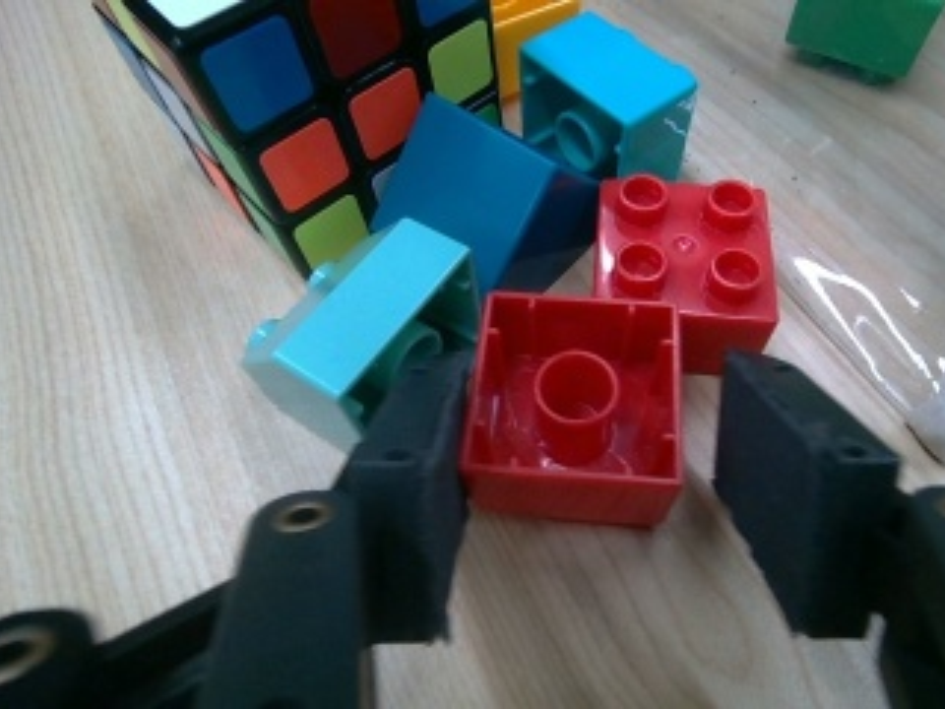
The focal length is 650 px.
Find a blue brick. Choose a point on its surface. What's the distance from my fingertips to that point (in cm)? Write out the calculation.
Where the fingertips would meet: pixel (590, 392), depth ≈ 11.2 cm
Blue brick: pixel (606, 93), depth ≈ 11.9 cm
Forward = object depth − fingertip depth = 11.9 − 11.2 = 0.7 cm
Right of the fingertips ≈ 0.4 cm
Down from the fingertips ≈ -5.5 cm
Total distance = √(forward² + right² + down²) = √(0.7² + 0.4² + (-5.5)²) = 5.6 cm
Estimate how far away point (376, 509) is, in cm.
6.6
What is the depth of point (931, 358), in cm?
12.5
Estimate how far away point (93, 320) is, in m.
0.13
